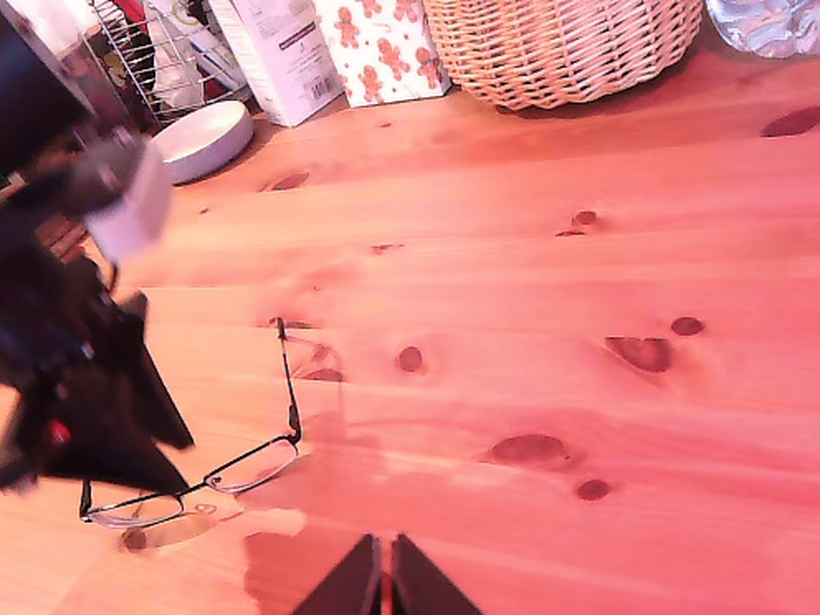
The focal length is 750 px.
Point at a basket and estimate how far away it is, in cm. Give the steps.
Position in the image: (518, 53)
Edge pixels: (440, 54), (683, 54)
Apparent size = 683 - 440 = 243 px
True size: about 18.6 cm
Depth = focal length * true size / apparent size = 750 * 18.6 / 243 = 57.4 cm
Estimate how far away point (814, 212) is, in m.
0.40
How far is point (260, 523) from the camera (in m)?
0.39
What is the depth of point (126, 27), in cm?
83.1
